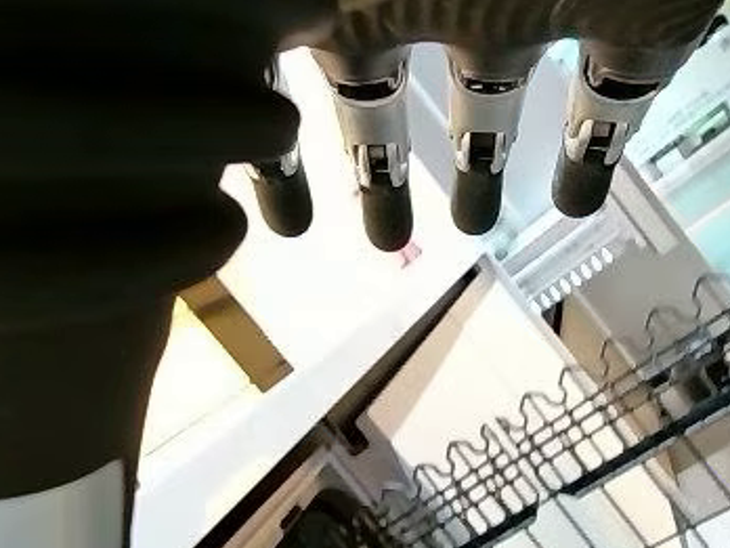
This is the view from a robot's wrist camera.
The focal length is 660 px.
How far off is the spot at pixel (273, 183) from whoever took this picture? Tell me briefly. Roughly 179 millimeters from the viewpoint.
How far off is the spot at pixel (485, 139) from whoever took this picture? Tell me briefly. Roughly 174 millimeters from the viewpoint.
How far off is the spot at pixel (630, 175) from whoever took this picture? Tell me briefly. Roughly 1313 millimeters from the viewpoint.
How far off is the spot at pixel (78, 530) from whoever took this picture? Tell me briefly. Roughly 65 millimeters from the viewpoint.
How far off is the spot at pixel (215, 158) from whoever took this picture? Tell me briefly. Roughly 64 millimeters from the viewpoint.
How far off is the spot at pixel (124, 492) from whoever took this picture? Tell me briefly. Roughly 70 millimeters from the viewpoint.
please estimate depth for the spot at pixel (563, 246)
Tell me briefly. Depth: 1348 millimeters.
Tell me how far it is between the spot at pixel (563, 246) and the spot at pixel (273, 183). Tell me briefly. About 1245 millimeters, straight-line.
